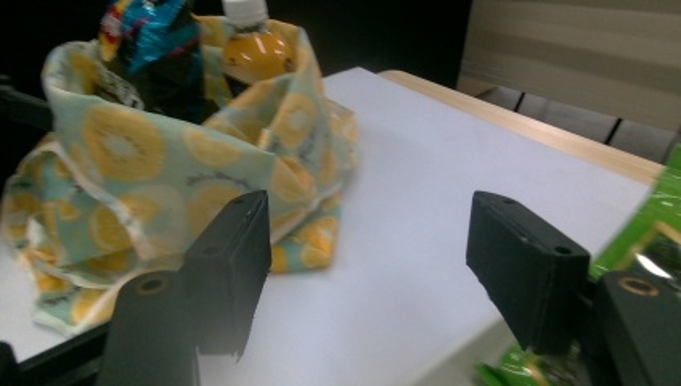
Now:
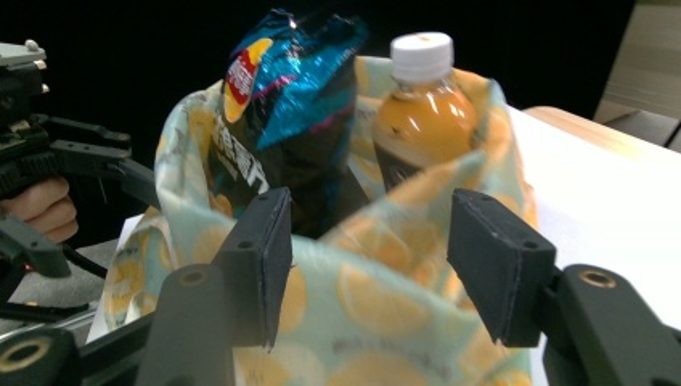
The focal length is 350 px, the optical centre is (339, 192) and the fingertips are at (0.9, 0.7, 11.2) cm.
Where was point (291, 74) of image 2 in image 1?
[147, 16]
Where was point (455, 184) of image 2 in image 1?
[274, 92]
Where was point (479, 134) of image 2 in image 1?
[291, 62]
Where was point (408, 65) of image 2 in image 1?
[235, 13]
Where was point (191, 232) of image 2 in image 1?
[78, 110]
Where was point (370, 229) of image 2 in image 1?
[219, 125]
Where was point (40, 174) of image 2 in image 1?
out of view
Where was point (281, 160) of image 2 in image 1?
[148, 79]
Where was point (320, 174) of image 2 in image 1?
[180, 91]
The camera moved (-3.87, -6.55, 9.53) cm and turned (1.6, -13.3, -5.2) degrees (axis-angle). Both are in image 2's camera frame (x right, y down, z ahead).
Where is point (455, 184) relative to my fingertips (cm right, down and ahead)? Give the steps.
In image 1: (274, 92)
Lens distortion: small
With the camera's turn undone = (274, 92) rotated by (-1.6, 13.3, 5.2) degrees = (365, 102)
Parallax in x = 365 − 455 = -90 px
Pixels from centre = 365 − 339 = 26 px
Depth = (focal length × move right − pixels from centre × move ahead) / parallax = (350 × (-3.87) − 26 × 9.53) / (-90) = (-1354.5 − 247.78) / (-90) = -1602.28 / (-90) = 17.8 cm
Right of the camera = (x − centre x) × depth / focal length = (455 − 339) × 17.8 / 350 = 5.9 cm
Down from the camera = (y − centre y) × depth / focal length = (184 − 192) × 17.8 / 350 = -0.4 cm
From the fingertips = (right, down, depth) − fingertips = (5.9, -0.4, 17.8) − (0.9, 0.7, 11.2) = (5.0, -1.1, 6.6) cm
Would closing now pinch that exact spot? no
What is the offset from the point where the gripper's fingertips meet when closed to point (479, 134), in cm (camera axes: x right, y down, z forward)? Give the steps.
In image 1: (291, 62)
Lens distortion: small
With the camera's turn undone = (291, 62) rotated by (-1.6, 13.3, 5.2) degrees = (384, 73)
Parallax in x = 384 − 479 = -95 px
Pixels from centre = 384 − 339 = 45 px
Depth = (focal length × move right − pixels from centre × move ahead) / parallax = (350 × (-3.87) − 45 × 9.53) / (-95) = (-1354.5 − 428.85) / (-95) = -1783.35 / (-95) = 18.8 cm
Right of the camera = (x − centre x) × depth / focal length = (479 − 339) × 18.8 / 350 = 7.5 cm
Down from the camera = (y − centre y) × depth / focal length = (134 − 192) × 18.8 / 350 = -3.1 cm
From the fingertips = (right, down, depth) − fingertips = (7.5, -3.1, 18.8) − (0.9, 0.7, 11.2) = (6.6, -3.8, 7.6) cm
Would closing now pinch that exact spot? no
